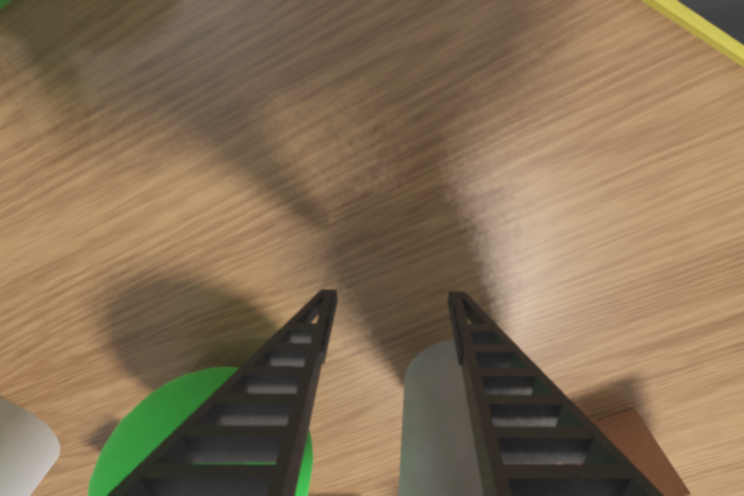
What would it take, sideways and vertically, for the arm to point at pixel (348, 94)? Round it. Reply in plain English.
You'd go 1 cm left and 6 cm up.

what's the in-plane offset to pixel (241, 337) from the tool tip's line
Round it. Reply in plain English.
6 cm left and 4 cm down to line up with pixel (241, 337).

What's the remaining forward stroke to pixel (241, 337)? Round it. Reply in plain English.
2 cm from the fingertips.

